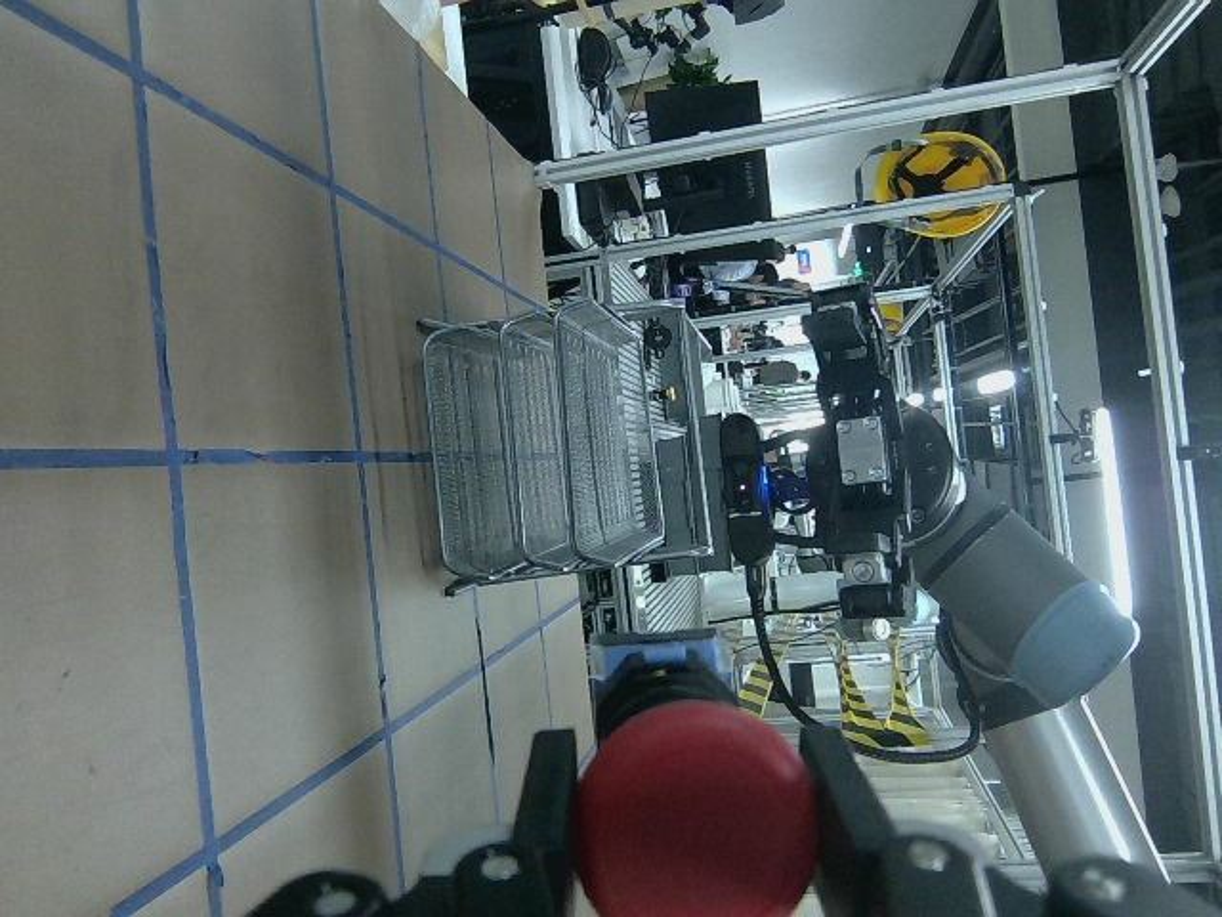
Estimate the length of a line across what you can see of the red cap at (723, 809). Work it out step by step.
True span ≈ 3.2 cm
Opposite edges: (577, 809), (814, 809)
Apparent span = 814 - 577 = 237 px
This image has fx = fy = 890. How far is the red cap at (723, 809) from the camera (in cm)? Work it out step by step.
Distance from the camera = focal length * true span / apparent span = 890 * 3.2 / 237 = 12.0 cm
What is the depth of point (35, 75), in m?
0.465
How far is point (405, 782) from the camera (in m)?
0.793
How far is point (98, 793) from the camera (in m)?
0.457
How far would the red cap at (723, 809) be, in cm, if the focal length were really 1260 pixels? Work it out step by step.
Distance from the camera = focal length * true span / apparent span = 1260 * 3.2 / 237 = 17.0 cm
